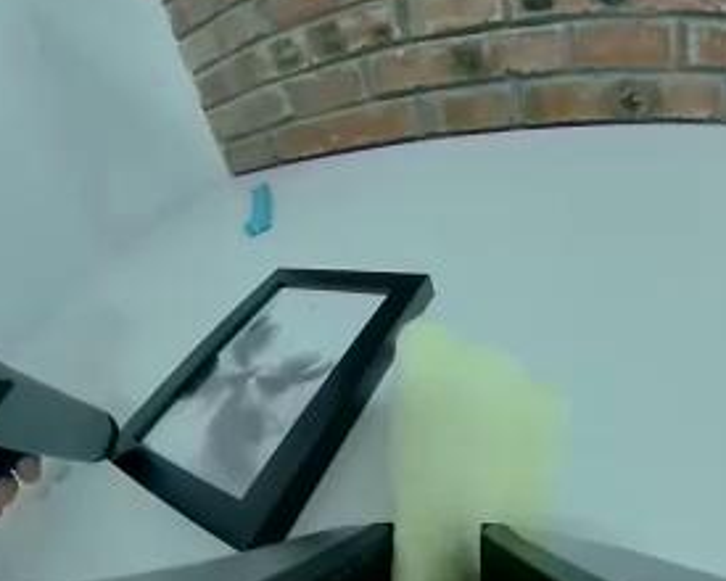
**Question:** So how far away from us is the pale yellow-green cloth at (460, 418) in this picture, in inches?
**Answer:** Maybe 4.7 inches.

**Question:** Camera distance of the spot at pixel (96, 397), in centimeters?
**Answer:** Roughly 24.4 centimeters from the viewpoint.

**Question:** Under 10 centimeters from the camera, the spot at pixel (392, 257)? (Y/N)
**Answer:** N

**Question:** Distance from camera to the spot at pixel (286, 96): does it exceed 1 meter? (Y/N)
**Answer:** N

